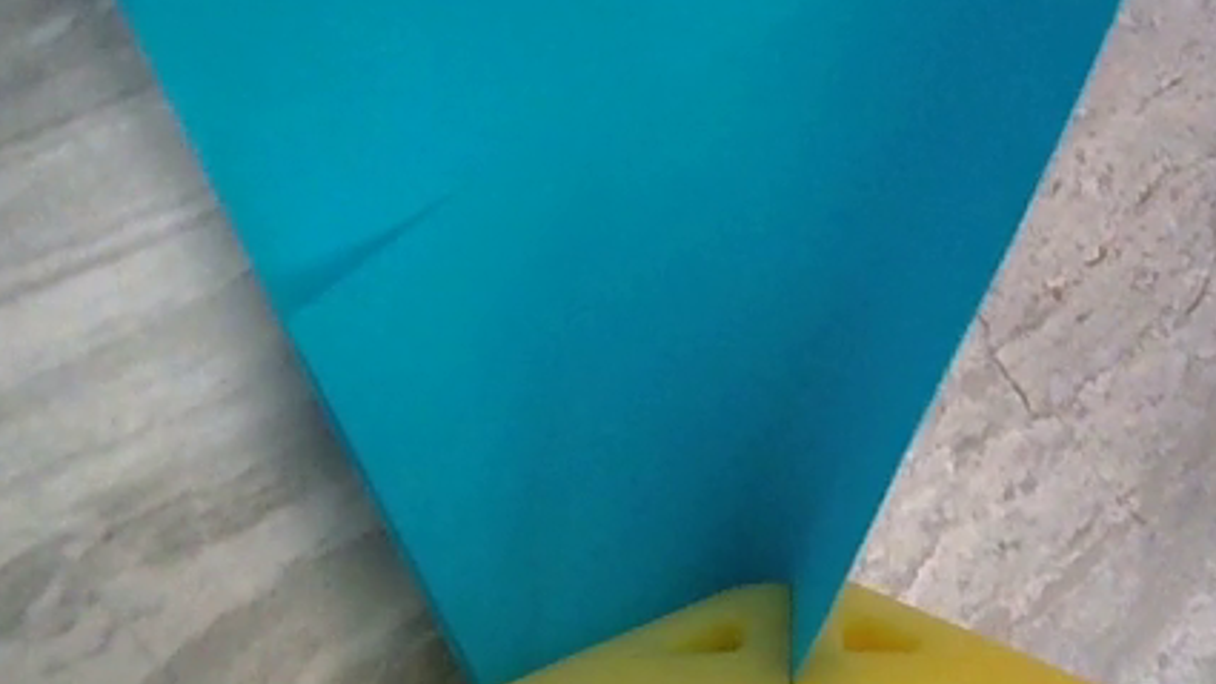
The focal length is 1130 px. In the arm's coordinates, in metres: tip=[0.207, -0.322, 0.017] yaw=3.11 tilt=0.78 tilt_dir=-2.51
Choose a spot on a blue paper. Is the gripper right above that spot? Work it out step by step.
Blue paper: pixel (668, 24)
Going straight down, the gripper lands at: (754, 634)
Error right in the picture ≈ -0.016 m
Error up in the picture ≈ 0.049 m
Picture right, in the arm's axes = (cos(yaw), sin(yaw)) = (cos(3.11), sin(3.11)) = (-1.000, 0.032)
Picture up, in the arm's axes = (-sin(yaw), cos(yaw)) = (-0.032, -1.000)
Move = error right × picture right + error up × picture up = -0.016 × (-1.000, 0.032) + 0.049 × (-0.032, -1.000) = (0.014, -0.050) m
Goal = tip + move = (0.207, -0.322) + (0.014, -0.050) = (0.221, -0.372) m
Length of the move = √(0.014² + (-0.050)²) = 0.052 m
Lined up (within 0.02 m)? 0.052 ≥ 0.02, so no
